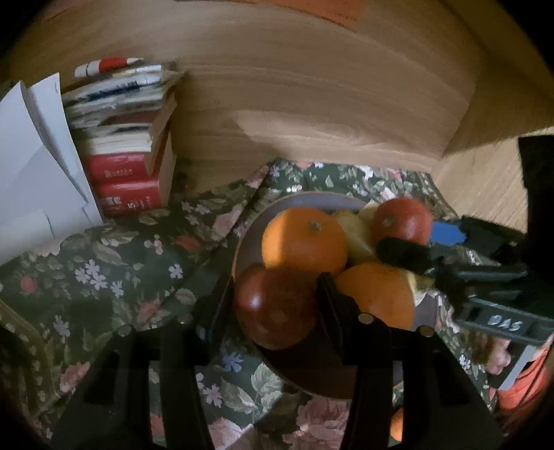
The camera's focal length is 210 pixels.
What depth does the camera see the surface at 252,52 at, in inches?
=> About 6.7 inches.
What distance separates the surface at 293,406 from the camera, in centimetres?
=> 10.2 centimetres, roughly.
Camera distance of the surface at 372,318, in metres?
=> It's 0.074 metres away.
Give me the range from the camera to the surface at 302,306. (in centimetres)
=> Roughly 9.1 centimetres from the viewpoint.
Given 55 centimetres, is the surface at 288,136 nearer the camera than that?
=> Yes
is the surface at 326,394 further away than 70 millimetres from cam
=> Yes
